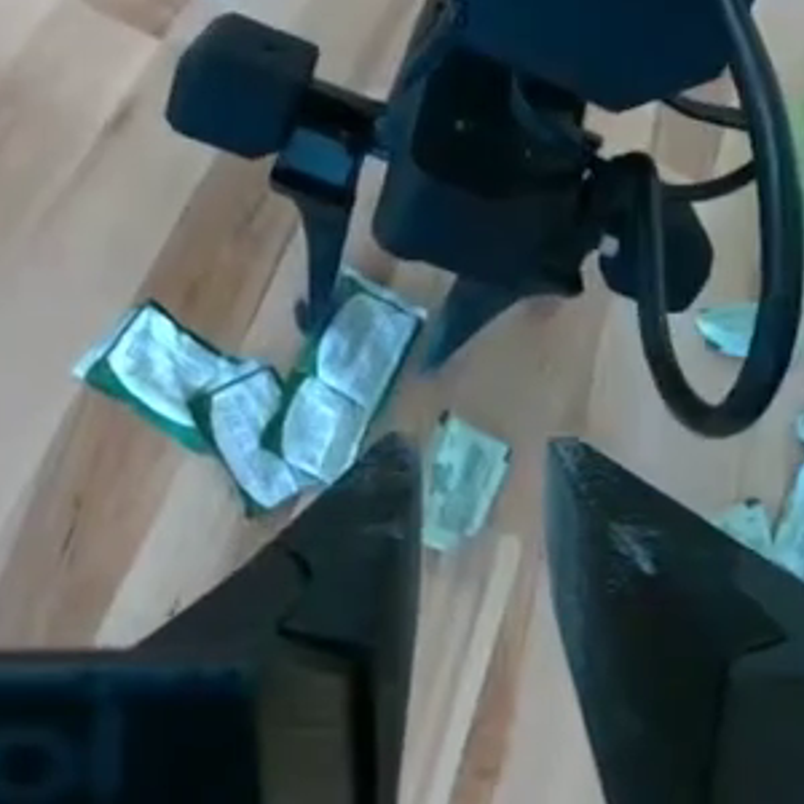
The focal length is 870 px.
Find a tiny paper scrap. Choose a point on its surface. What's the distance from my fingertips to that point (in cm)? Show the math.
Where the fingertips would meet: at (494, 484), depth: about 11.0 cm
Tiny paper scrap: at (470, 454), depth: about 34.5 cm
Ahead = object depth - fingertip depth = 34.5 - 11.0 = 23.5 cm
Right of the fingertips: about 1.2 cm
Down from the fingertips: about 2.9 cm
Distance = sqrt(ahead^2 + right^2 + down^2) = sqrt(23.5^2 + 1.2^2 + 2.9^2) = 23.7 cm
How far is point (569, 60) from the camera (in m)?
0.188
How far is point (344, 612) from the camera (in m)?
0.064
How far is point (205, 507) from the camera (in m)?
0.306
